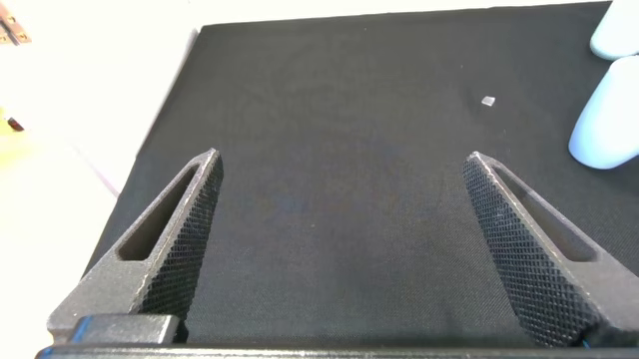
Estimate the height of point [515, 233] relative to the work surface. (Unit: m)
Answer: Measured up from the work surface, point [515, 233] is at 0.218 m.
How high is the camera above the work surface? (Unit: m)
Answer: The lens's height over the work surface is 0.303 m.
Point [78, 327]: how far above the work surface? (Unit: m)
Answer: Point [78, 327] is 0.240 m above the work surface.
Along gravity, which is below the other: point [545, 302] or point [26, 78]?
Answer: The one that's lower is point [26, 78].
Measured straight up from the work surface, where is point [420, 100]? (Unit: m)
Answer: Relative to the work surface, the height of point [420, 100] is 0.000 m.
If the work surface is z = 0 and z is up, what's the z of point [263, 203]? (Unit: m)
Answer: Measured up from the work surface, point [263, 203] is at 0.000 m.
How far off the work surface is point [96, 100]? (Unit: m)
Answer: Measured up from the work surface, point [96, 100] is at 0.066 m.
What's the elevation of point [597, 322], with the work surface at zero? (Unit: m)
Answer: Measured up from the work surface, point [597, 322] is at 0.231 m.
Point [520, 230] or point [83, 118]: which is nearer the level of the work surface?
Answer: Of point [520, 230] and point [83, 118], point [83, 118] is lower.
